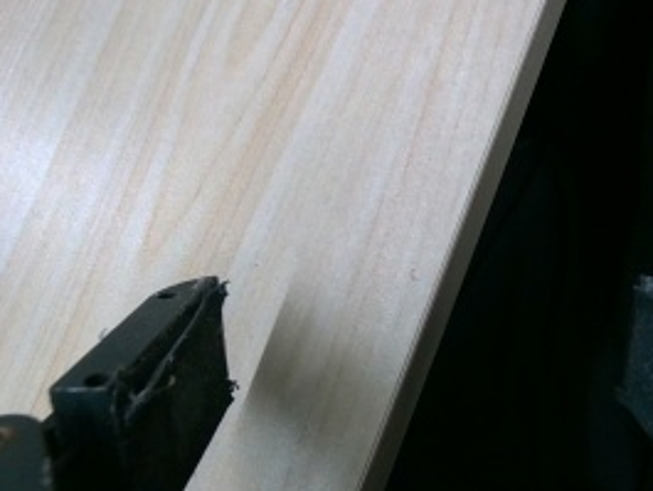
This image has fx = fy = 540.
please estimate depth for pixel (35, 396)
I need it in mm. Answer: About 115 mm.
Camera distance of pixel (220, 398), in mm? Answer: About 83 mm.
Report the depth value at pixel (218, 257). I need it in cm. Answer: About 11.2 cm.
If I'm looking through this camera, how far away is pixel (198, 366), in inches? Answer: About 3.0 in.
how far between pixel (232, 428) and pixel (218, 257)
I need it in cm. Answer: About 3.4 cm.
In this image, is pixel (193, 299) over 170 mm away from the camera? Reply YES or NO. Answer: NO.
